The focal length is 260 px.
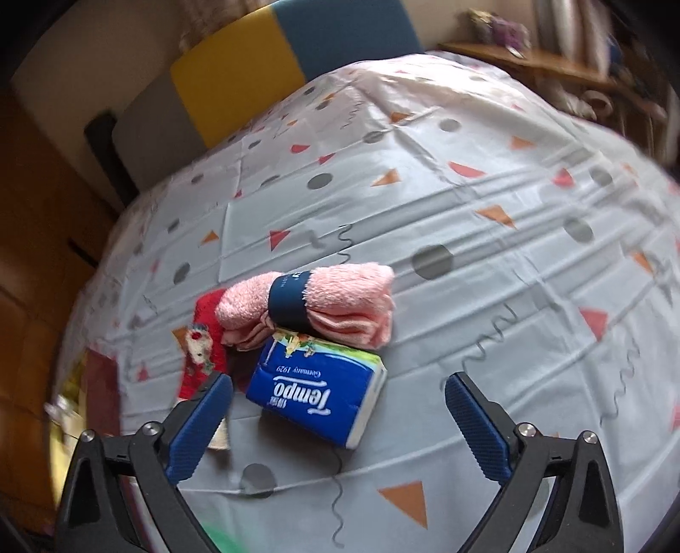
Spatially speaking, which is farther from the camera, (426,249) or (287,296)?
(426,249)

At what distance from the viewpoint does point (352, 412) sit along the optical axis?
0.123 m

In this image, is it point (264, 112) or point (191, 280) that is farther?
point (264, 112)

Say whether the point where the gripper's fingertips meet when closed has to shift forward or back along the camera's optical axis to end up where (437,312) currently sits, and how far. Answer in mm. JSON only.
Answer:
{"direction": "forward", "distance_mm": 30}

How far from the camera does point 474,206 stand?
0.617 feet

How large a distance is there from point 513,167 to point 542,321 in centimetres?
16.5

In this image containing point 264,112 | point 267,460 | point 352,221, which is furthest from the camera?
point 264,112

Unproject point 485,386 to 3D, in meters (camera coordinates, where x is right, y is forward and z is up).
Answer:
(0.084, 0.126, -0.051)

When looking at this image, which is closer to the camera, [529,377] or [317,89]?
[529,377]

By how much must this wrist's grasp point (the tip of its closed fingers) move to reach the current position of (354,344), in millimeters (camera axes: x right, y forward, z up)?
(8, 20, 9)

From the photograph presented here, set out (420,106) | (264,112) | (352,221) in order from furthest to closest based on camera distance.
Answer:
1. (264,112)
2. (420,106)
3. (352,221)

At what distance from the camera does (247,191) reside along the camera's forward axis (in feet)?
1.106

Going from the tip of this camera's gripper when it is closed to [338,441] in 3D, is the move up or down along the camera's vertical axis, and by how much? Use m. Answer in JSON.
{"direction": "down", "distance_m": 0.037}

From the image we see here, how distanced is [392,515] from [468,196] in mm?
241

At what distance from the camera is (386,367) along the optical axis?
0.154 m

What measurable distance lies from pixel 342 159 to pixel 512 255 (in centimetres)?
22.0

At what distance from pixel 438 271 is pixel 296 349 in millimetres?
108

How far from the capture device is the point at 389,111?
0.292m

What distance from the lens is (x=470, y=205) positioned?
7.47 inches

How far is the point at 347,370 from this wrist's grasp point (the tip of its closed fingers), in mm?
7

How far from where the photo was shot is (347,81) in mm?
361

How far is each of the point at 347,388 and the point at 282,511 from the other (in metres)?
0.098

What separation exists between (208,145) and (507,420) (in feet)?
3.073

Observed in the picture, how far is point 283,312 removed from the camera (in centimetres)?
15.8

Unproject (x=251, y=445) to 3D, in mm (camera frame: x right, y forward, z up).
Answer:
(-59, 152, -101)

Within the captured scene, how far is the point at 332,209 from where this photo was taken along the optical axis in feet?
0.786

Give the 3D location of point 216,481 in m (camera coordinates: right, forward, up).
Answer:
(-0.089, 0.141, -0.136)
